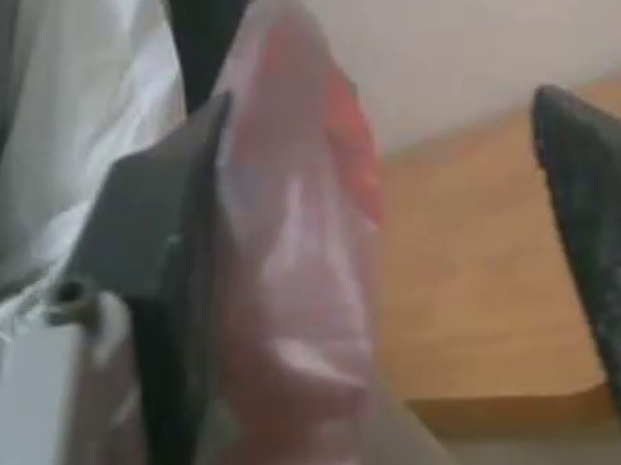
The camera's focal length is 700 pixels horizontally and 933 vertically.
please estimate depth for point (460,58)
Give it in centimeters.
66.0 cm
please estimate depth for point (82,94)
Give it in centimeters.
72.2 cm
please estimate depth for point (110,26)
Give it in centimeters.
73.3 cm
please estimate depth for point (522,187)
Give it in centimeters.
48.3 cm
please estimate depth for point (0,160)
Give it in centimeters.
73.1 cm
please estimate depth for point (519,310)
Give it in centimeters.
35.6 cm
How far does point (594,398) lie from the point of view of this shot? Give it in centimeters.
28.1 cm
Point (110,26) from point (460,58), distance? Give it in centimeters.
36.6 cm
